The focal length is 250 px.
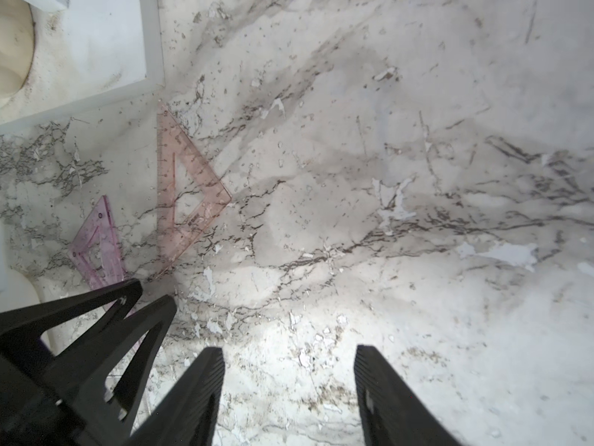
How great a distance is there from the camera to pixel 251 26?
0.151m

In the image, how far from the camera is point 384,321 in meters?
0.145

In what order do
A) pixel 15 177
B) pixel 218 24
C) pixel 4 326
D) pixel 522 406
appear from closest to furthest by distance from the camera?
1. pixel 4 326
2. pixel 522 406
3. pixel 218 24
4. pixel 15 177

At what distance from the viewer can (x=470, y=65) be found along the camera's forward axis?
0.408 ft

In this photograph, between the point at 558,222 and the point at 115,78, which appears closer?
the point at 558,222

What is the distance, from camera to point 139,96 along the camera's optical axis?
0.177 metres

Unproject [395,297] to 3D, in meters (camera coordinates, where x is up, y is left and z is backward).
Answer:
(-0.039, -0.054, -0.142)

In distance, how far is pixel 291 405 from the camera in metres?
0.166

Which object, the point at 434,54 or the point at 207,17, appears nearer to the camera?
the point at 434,54

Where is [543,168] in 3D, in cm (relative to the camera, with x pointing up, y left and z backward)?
(2.3, -11.2, -12.1)

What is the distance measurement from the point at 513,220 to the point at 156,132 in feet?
0.723

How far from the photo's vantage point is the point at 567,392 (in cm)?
12.6

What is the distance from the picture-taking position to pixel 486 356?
0.437ft

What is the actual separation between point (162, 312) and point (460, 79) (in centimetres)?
20.7

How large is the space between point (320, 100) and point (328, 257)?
8.5cm

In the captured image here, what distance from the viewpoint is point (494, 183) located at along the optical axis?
12.6 cm

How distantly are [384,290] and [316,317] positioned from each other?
43 millimetres
